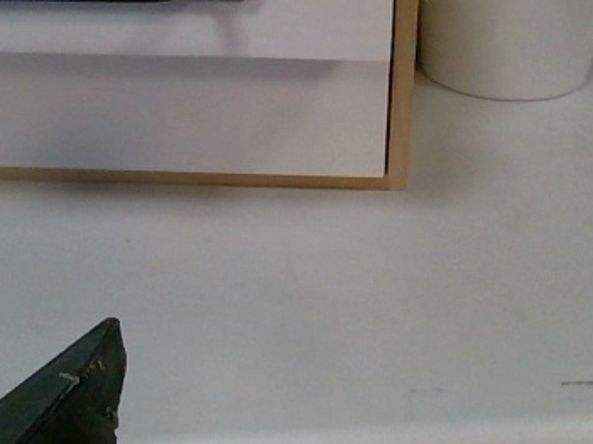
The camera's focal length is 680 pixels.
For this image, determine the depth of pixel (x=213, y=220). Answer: That's 39.1 centimeters.
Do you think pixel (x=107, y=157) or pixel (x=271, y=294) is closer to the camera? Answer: Pixel (x=271, y=294), it seems.
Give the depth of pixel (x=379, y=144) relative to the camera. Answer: 39.4 centimeters from the camera.
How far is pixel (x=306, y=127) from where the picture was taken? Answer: Roughly 39.1 centimeters from the viewpoint.
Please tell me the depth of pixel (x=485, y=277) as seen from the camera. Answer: Roughly 34.4 centimeters from the viewpoint.
